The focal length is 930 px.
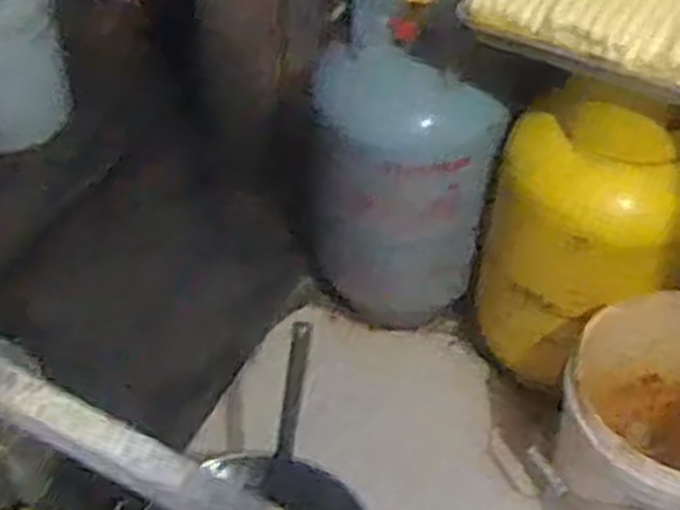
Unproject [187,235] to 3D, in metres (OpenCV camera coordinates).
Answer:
(-0.305, -0.040, 1.874)

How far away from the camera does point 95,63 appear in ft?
6.96

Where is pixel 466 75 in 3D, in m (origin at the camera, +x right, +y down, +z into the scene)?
(0.178, -0.253, 1.302)

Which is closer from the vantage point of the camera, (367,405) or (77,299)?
(367,405)

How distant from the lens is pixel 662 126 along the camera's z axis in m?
1.17

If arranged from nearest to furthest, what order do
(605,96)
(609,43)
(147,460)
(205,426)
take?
(147,460)
(609,43)
(605,96)
(205,426)

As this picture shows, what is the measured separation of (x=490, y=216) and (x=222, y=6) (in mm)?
622

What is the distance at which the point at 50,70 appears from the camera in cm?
200.4

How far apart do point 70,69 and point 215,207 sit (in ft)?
1.69

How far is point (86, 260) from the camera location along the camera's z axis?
184.7cm

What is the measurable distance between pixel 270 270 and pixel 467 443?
462 mm

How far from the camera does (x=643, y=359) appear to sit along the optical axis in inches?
56.19

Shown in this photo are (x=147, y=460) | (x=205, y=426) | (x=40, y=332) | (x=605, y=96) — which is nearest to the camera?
(x=147, y=460)

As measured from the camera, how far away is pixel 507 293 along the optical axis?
1.42 meters

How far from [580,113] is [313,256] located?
578 millimetres

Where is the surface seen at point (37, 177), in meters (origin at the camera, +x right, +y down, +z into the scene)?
(-0.576, -0.147, 1.791)

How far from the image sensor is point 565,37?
3.509ft

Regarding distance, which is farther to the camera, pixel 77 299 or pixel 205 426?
pixel 77 299

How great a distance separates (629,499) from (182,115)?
113.9cm

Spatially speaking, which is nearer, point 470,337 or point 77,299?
point 470,337

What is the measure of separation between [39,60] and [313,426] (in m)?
0.99

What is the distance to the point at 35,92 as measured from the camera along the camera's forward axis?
199.8 centimetres

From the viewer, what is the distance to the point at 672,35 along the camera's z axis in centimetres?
105.1
